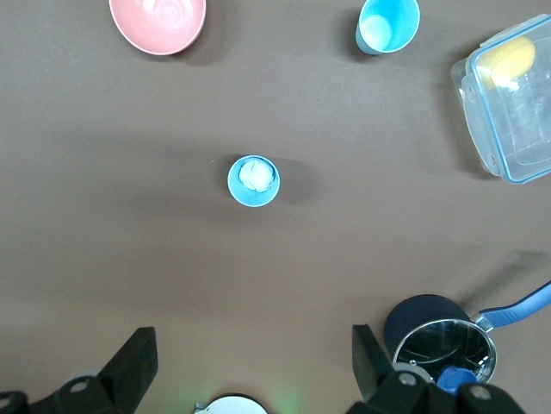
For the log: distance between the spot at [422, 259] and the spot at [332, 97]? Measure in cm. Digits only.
32.5
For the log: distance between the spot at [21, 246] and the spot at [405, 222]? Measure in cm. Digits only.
70.6
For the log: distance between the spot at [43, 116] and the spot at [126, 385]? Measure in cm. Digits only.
58.8
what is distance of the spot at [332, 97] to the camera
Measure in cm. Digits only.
52.4
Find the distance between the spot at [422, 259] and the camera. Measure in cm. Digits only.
59.5
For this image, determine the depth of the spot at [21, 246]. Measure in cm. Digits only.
62.0
